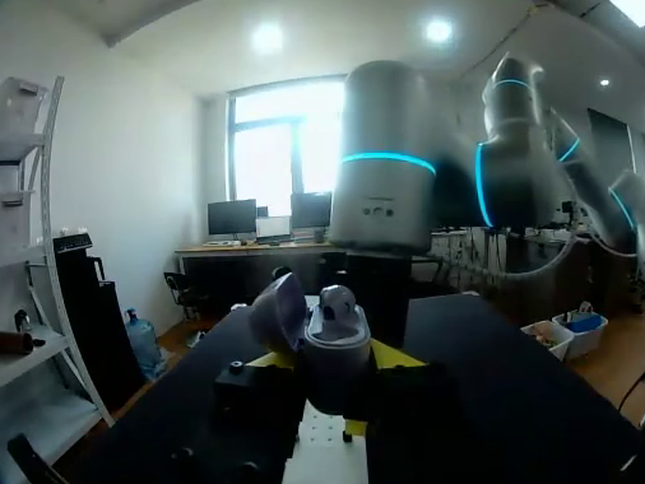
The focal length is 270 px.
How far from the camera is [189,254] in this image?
216.0 cm

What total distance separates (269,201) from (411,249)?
2625 millimetres

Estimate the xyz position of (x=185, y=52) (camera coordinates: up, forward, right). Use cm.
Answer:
(161.8, 166.0, -120.3)

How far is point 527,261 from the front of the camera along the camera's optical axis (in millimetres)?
1531

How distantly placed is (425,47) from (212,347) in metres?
2.706

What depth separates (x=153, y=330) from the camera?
1.455m

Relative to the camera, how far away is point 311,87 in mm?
2503

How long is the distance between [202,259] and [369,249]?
253.7 centimetres

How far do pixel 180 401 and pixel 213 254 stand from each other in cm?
196.4

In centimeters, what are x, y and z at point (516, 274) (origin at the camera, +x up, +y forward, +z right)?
(-24.2, 158.1, 141.6)

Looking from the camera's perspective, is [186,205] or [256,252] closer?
[256,252]

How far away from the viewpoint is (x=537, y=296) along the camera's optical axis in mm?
1379

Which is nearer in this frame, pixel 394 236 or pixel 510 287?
pixel 394 236

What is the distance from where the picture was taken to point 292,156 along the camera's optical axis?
263.5cm

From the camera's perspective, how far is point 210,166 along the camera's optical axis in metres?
2.717

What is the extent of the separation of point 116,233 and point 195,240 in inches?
41.26

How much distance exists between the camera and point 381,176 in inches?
8.16

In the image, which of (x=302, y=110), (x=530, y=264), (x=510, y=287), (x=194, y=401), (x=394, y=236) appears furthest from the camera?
(x=302, y=110)

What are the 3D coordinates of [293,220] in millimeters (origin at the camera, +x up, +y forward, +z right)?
(183, 2328, -250)

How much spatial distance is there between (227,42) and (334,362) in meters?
2.470

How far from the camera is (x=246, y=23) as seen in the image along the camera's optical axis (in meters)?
1.490

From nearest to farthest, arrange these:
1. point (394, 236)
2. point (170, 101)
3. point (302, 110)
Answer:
1. point (394, 236)
2. point (170, 101)
3. point (302, 110)

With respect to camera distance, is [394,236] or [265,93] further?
[265,93]
